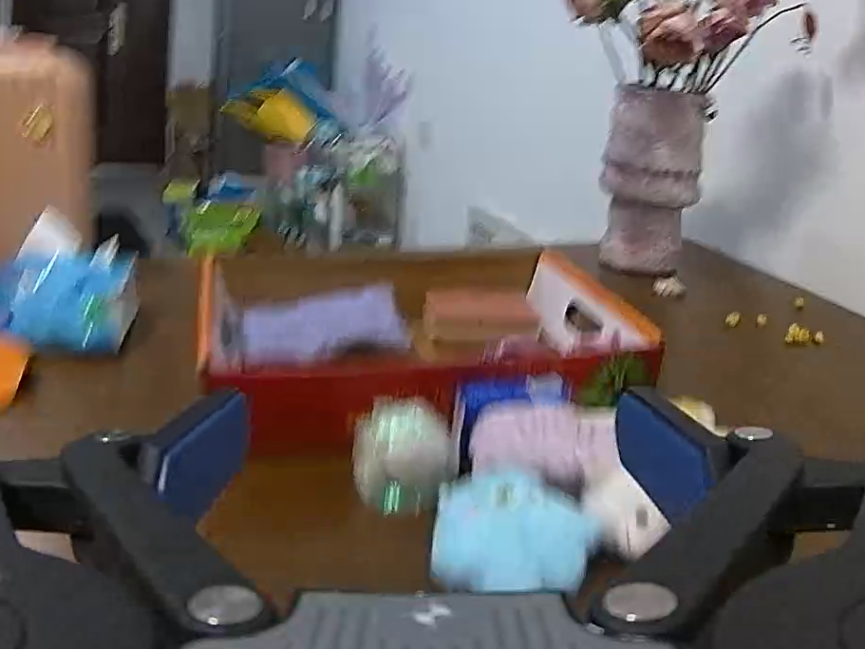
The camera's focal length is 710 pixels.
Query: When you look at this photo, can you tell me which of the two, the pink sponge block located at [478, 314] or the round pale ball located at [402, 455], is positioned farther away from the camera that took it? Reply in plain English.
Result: Between the pink sponge block located at [478, 314] and the round pale ball located at [402, 455], the more distant from the lens is the pink sponge block.
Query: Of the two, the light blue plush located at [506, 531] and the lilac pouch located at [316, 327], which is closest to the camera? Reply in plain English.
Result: Depth-wise, of the light blue plush located at [506, 531] and the lilac pouch located at [316, 327], the nearer is the light blue plush.
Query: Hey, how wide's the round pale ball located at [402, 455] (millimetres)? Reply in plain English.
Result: The round pale ball located at [402, 455] is roughly 60 mm across.
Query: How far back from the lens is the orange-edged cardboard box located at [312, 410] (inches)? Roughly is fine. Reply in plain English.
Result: The camera sees the orange-edged cardboard box located at [312, 410] at a depth of 17 in.
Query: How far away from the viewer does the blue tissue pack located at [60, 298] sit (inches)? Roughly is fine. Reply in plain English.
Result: The blue tissue pack located at [60, 298] appears at a camera distance of 21 in.
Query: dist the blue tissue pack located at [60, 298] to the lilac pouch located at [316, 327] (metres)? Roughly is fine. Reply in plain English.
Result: From the blue tissue pack located at [60, 298] to the lilac pouch located at [316, 327] it is 0.22 m.
